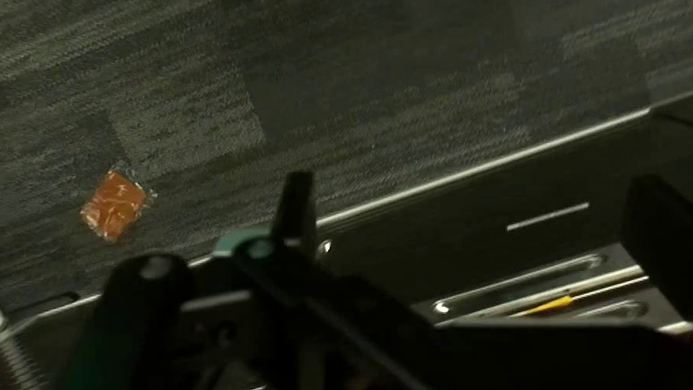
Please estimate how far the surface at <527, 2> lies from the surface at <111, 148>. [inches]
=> 36.3 inches
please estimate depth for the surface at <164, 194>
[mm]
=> 1273 millimetres
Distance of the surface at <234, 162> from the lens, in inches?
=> 48.5 inches
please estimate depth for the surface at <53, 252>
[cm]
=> 134.5 centimetres
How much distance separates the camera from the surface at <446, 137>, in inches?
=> 45.3 inches
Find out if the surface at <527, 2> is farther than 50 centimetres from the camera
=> yes
